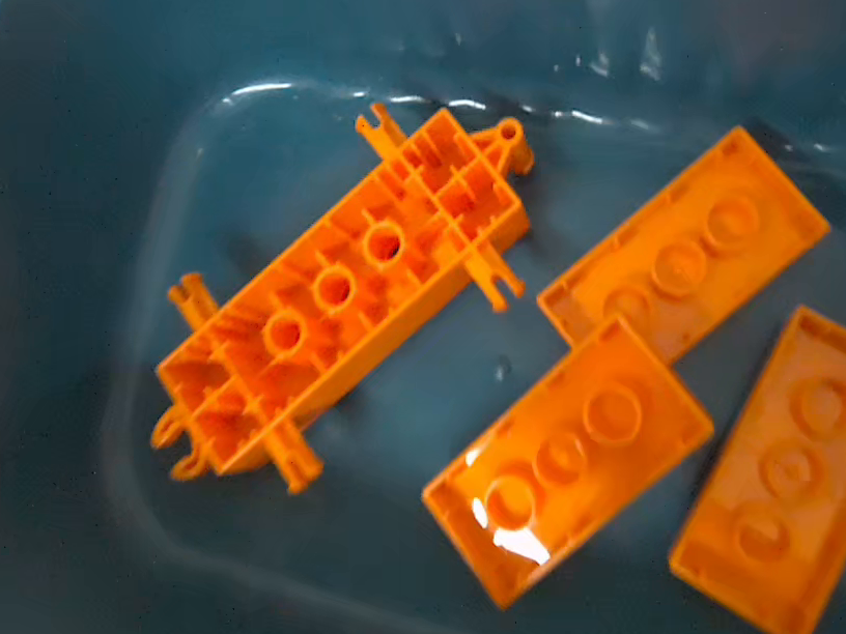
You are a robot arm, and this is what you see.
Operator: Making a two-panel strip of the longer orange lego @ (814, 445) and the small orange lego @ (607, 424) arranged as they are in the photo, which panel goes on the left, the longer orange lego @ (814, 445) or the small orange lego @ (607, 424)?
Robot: The small orange lego.
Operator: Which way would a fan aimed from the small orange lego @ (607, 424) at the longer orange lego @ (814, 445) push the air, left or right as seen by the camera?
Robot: Right.
